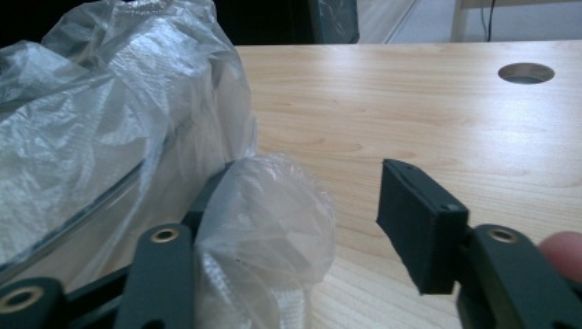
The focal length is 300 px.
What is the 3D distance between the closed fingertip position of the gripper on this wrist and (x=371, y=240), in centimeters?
12.8

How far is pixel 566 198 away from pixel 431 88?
180 millimetres

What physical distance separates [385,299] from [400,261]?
0.03 meters

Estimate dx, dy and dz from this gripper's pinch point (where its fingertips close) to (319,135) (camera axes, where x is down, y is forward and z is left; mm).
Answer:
(-38, 214, -23)

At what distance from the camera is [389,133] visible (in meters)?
0.30

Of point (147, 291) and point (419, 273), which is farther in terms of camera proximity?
point (419, 273)

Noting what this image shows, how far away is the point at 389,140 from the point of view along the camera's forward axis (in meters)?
0.29

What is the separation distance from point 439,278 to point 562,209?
0.20 meters

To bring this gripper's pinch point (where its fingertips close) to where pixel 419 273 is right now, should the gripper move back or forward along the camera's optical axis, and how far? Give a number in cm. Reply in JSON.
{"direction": "back", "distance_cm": 3.4}

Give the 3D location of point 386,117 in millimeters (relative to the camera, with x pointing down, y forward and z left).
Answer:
(-51, 325, -105)

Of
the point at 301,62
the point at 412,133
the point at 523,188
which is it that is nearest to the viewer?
the point at 523,188

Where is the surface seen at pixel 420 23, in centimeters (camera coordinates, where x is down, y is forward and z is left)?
(-101.9, 215.0, -94.7)

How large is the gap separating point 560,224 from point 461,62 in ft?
0.81

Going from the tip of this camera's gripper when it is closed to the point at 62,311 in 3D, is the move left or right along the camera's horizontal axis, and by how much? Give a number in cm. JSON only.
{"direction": "left", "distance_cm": 5.3}

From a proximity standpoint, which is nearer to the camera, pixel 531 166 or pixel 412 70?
pixel 531 166

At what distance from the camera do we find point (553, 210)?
20.5cm

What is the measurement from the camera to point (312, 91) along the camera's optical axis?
1.325 feet

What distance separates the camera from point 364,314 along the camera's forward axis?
0.18m

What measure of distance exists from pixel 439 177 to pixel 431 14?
2476 millimetres

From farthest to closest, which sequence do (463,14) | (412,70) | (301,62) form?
(463,14) > (301,62) > (412,70)

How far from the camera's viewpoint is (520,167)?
23.7 cm

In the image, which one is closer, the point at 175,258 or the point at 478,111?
the point at 175,258

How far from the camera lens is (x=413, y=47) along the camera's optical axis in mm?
433

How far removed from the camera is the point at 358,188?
0.26 meters

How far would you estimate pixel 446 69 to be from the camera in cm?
37.0

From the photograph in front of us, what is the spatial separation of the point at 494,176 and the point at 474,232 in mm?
207

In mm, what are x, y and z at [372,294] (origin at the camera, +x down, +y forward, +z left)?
(83, 190, -53)
